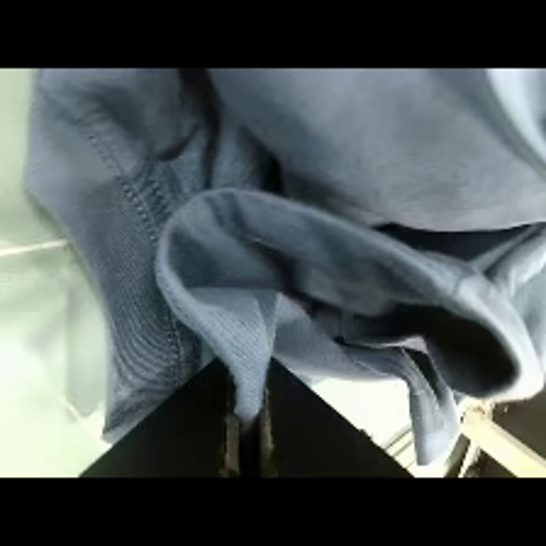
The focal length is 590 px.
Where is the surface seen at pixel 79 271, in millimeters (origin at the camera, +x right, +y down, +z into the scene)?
(-47, -3, 157)

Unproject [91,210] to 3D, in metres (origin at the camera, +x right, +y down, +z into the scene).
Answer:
(-0.040, -0.017, 0.143)

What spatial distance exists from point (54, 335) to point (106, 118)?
0.06 metres

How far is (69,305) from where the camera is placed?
0.16 metres

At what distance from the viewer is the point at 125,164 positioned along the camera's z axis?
0.461ft

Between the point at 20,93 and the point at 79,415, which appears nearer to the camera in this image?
the point at 20,93

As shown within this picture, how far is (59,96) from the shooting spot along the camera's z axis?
5.09 inches

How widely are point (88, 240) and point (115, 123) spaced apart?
30 mm

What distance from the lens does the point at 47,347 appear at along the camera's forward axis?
0.16 meters

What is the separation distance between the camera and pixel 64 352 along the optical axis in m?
0.16

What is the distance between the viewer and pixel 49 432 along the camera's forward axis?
17.1cm

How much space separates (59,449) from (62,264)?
6.0cm

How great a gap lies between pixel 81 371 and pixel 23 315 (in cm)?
2.9

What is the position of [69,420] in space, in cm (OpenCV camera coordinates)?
(-5.5, 4.1, 17.5)

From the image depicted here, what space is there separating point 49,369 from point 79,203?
0.166 ft

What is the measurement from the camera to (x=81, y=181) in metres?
0.14

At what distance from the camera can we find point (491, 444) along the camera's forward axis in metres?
0.48

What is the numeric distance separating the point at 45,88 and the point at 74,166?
0.02 m

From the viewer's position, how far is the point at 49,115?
13.2cm
